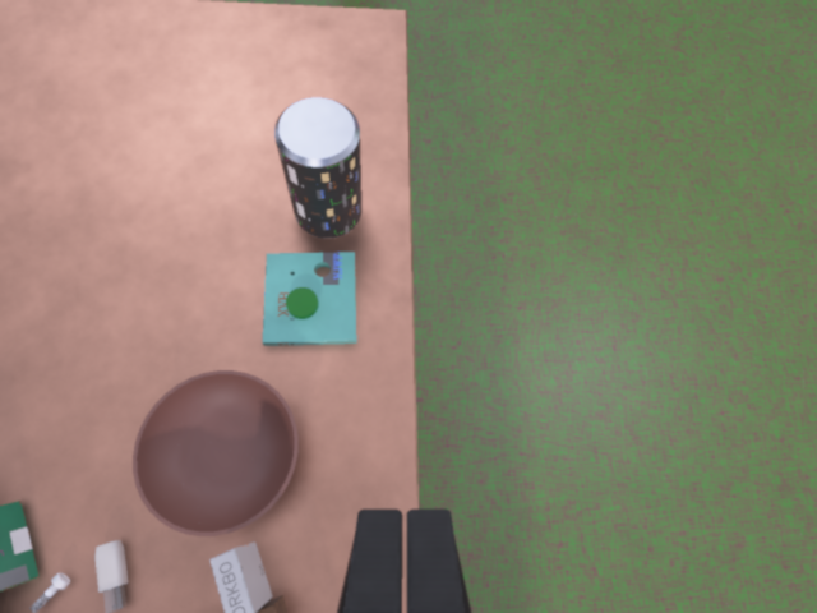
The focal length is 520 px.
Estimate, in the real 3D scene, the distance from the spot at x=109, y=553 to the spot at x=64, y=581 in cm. 3.5 cm
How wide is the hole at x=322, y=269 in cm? 1.5 cm
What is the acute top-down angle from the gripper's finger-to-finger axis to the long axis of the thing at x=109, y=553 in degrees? 72°
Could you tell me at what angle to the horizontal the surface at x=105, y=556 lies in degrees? 3°
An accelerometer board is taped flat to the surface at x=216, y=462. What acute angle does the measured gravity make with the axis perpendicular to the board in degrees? 0°
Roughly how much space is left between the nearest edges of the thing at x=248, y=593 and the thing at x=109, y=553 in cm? 7.7 cm
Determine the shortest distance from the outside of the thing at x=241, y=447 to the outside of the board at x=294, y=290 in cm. 3.9 cm
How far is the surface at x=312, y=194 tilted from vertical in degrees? 0°
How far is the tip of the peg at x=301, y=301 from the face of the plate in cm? 0.7 cm
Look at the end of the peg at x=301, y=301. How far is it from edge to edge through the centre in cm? 2.8 cm
